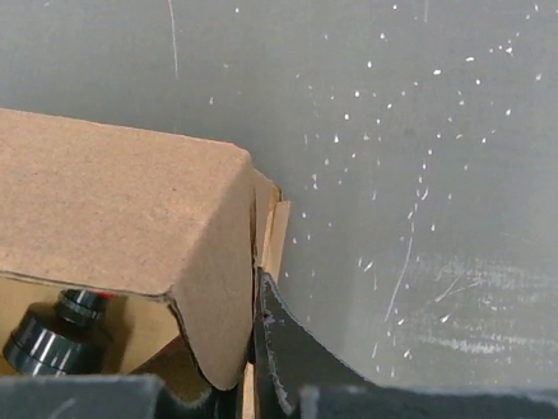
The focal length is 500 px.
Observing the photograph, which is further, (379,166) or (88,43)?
(88,43)

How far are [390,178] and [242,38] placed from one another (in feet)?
0.33

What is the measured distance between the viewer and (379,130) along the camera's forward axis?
23.3cm

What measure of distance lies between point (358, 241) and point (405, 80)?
3.06 inches

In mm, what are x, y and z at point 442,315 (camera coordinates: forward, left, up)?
(219, -71, -46)

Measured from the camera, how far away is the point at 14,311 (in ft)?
0.73

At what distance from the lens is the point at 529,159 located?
0.22m

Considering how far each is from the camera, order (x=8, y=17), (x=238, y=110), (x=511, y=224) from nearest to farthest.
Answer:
(x=511, y=224) → (x=238, y=110) → (x=8, y=17)

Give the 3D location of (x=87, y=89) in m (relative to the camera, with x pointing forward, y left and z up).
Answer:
(0.253, 0.099, 0.061)

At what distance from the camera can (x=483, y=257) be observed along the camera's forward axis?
0.22m

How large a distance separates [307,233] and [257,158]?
0.04m

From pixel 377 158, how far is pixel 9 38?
20.4 cm

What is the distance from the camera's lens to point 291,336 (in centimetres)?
9.6

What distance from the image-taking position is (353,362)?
22.2cm

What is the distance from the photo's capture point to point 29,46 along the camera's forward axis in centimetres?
26.0

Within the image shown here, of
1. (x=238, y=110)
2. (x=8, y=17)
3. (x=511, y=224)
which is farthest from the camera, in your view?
(x=8, y=17)

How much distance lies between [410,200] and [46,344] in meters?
0.17

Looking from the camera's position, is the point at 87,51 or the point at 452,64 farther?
the point at 87,51

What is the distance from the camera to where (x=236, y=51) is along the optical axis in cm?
24.6

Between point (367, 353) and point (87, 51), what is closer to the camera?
point (367, 353)

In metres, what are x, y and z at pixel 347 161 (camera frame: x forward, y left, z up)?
(0.233, -0.031, 0.022)

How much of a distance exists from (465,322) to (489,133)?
85 millimetres

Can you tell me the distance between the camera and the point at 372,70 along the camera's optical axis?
0.24 meters
